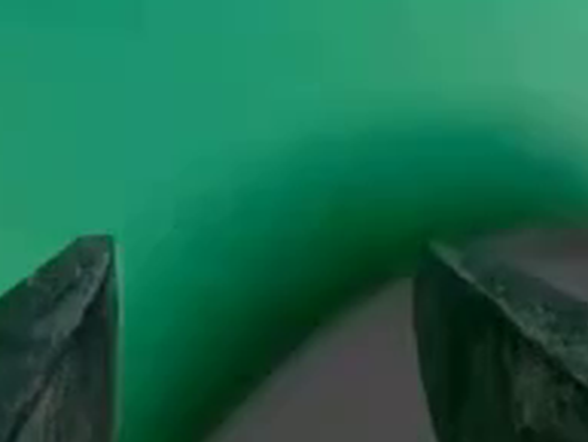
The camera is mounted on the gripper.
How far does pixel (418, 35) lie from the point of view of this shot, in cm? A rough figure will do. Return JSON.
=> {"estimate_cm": 20}
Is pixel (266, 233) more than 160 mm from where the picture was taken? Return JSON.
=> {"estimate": true}
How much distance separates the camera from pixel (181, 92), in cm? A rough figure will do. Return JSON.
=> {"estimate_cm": 18}
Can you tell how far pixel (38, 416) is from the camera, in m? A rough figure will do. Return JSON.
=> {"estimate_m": 0.07}
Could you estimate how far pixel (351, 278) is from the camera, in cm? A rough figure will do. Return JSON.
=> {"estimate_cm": 22}
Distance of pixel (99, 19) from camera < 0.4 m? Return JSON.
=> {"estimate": true}
